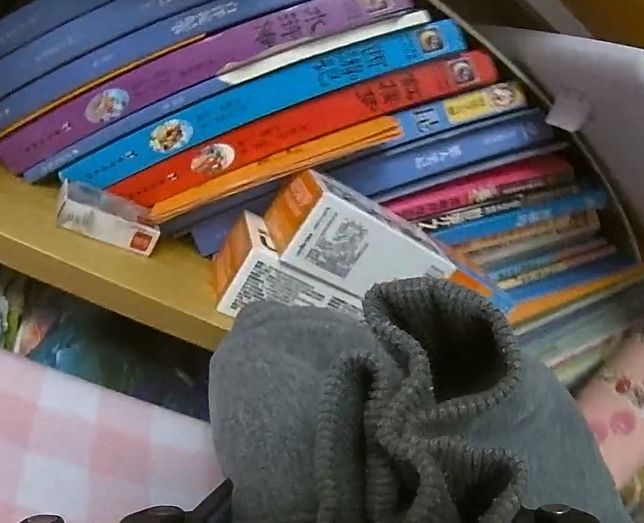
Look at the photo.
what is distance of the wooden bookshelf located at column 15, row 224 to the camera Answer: I'd estimate 23.2 cm.
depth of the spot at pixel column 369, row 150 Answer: I'd say 31.6 cm.
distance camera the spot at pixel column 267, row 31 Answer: Roughly 27.3 cm from the viewpoint.
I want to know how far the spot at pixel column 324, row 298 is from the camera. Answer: The depth is 28.0 cm.
